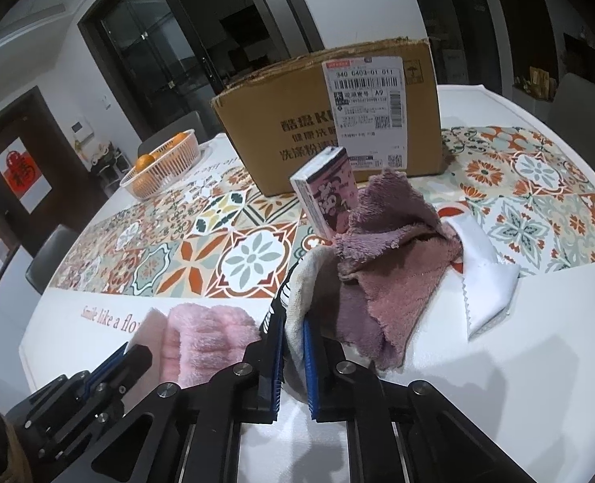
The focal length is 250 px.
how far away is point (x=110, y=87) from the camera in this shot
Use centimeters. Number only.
126.0

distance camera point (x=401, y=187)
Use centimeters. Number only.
13.7

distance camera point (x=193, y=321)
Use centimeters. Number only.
12.9

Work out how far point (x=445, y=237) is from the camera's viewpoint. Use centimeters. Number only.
16.0

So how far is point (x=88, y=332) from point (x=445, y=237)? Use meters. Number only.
0.478

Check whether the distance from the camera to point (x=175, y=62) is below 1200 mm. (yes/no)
no

